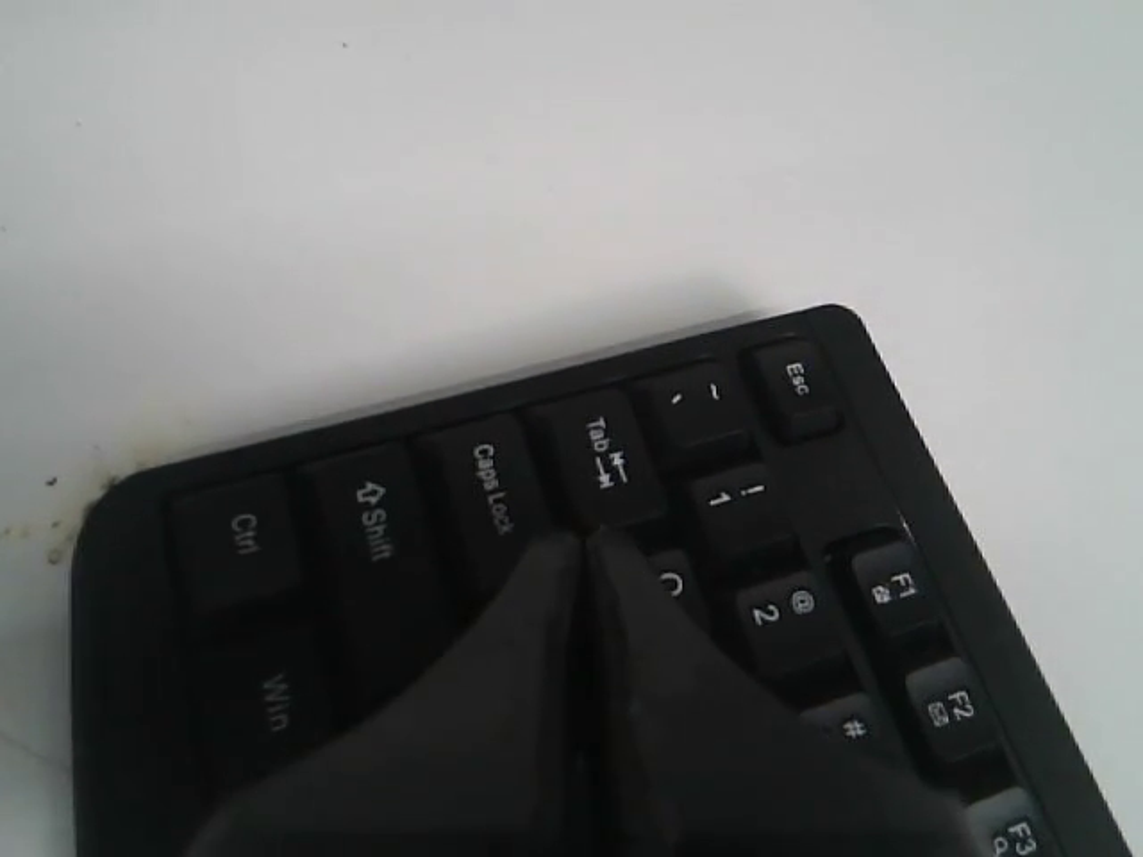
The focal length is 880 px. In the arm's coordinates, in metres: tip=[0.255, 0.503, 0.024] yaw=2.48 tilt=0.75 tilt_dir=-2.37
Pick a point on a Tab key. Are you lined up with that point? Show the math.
Tab key: pixel (602, 454)
Spot straight below the gripper: (550, 663)
Error right in the picture ≈ 0.005 m
Error up in the picture ≈ 0.031 m
Picture right, in the arm's axes = (cos(yaw), sin(yaw)) = (cos(2.48), sin(2.48)) = (-0.789, 0.614)
Picture up, in the arm's axes = (-sin(yaw), cos(yaw)) = (-0.614, -0.789)
Move = error right * picture right + error up * picture up = 0.005 * (-0.789, 0.614) + 0.031 * (-0.614, -0.789) = (-0.023, -0.021) m
Goal = tip + move = (0.255, 0.503) + (-0.023, -0.021) = (0.232, 0.482) m
Length of the move = sqrt((-0.023)^2 + (-0.021)^2) = 0.031 m
Lined up (within 0.02 m)? 0.031 >= 0.02, so no
